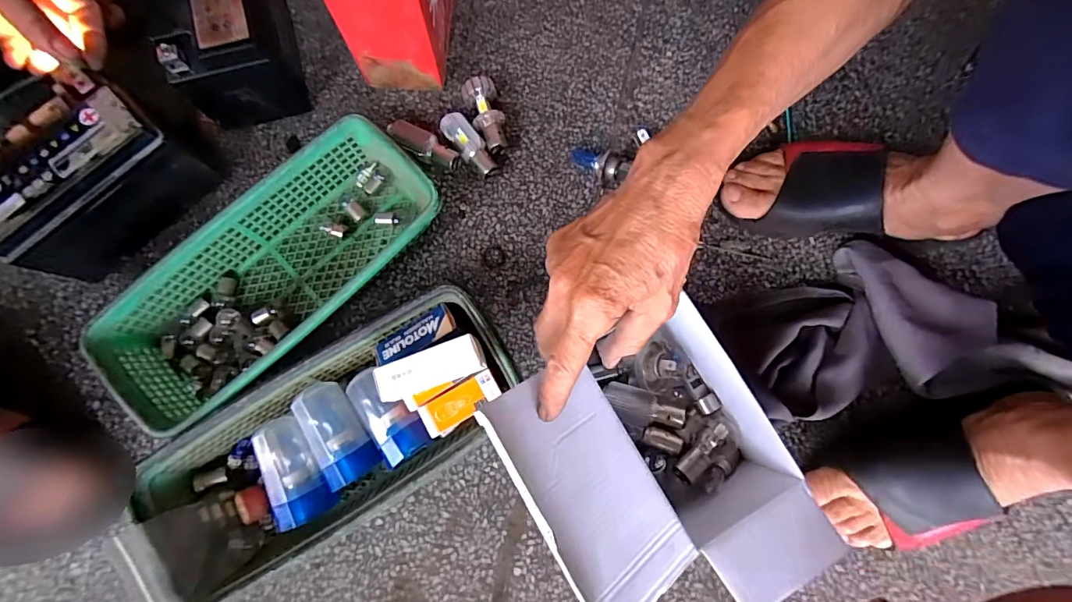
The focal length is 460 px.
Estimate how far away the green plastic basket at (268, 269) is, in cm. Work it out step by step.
Endpoints: (115, 399), (410, 156)
Actual size ≈ 33.5 cm
Apparent size = √((410 − 115)² + (399 − 156)²) = 382 px
Distance from the camera = focal length × actual size / apparent size = 460 × 33.5 / 382 = 40.3 cm
